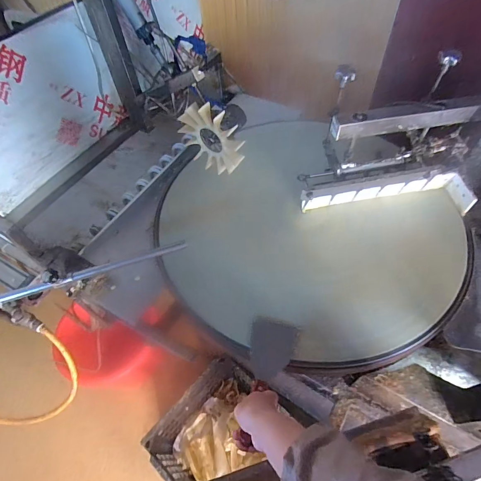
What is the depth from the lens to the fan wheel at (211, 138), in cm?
71.1
